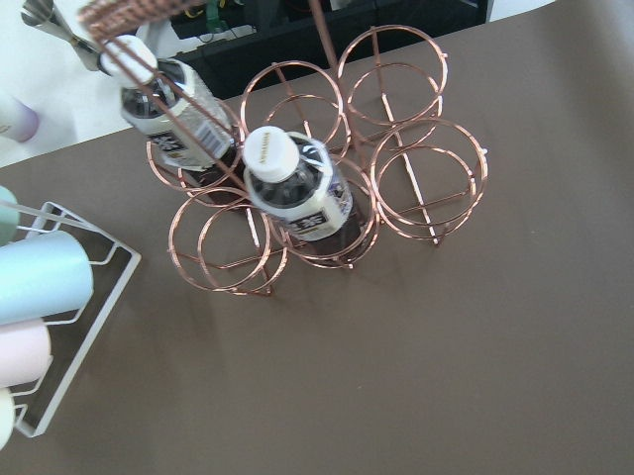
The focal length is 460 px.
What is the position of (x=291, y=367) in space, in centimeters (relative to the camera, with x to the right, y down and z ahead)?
(-2.4, 11.7, 42.4)

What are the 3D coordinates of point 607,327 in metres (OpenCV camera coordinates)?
(0.255, 0.076, 0.404)

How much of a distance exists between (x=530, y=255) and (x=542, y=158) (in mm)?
95

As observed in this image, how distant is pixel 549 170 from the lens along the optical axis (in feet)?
1.427

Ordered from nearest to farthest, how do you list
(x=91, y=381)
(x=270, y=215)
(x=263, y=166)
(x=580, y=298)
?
(x=263, y=166), (x=270, y=215), (x=580, y=298), (x=91, y=381)

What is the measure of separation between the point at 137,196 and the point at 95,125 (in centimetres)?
28.1

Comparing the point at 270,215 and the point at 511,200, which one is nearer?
the point at 270,215

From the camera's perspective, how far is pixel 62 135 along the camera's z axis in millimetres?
687

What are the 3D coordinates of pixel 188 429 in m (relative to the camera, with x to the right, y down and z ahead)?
(-0.118, 0.175, 0.424)

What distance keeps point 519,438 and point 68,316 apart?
43.7 centimetres

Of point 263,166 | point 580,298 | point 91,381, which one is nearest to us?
point 263,166

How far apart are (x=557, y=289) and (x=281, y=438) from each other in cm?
28.1

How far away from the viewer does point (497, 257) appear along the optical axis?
427mm

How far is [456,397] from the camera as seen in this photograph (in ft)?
1.342

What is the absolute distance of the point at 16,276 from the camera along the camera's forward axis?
0.306m

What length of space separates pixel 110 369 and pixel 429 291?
0.314m

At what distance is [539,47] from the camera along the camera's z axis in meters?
0.458

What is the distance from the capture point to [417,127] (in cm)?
46.1

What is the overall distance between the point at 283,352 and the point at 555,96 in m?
0.359

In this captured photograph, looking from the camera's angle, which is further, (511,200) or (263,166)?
(511,200)

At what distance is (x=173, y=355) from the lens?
17.24 inches

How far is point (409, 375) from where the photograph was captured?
0.417m

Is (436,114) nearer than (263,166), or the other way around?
(263,166)
